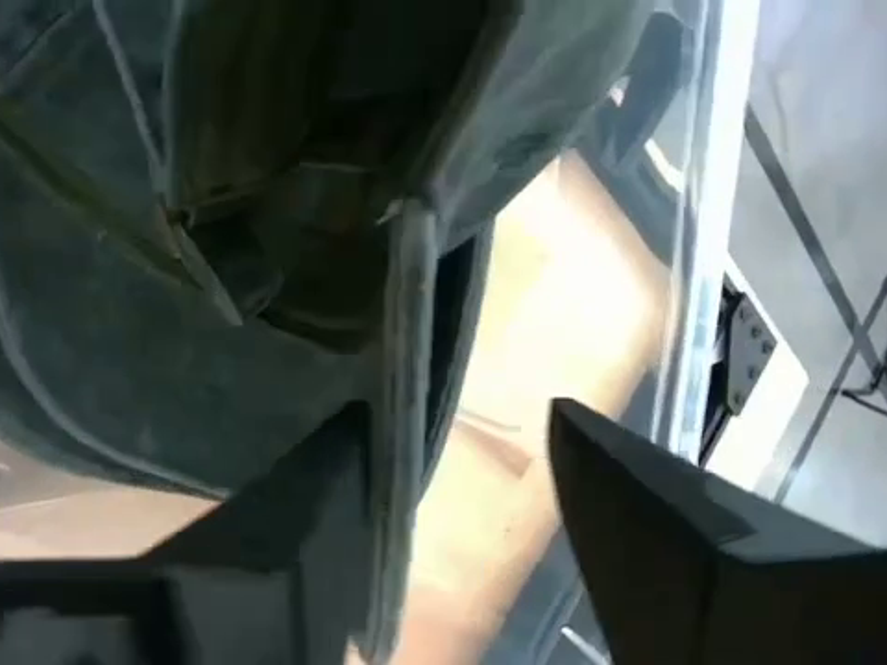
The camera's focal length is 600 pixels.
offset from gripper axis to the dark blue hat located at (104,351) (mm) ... 119 left / 23 down
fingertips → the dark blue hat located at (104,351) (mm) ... 155
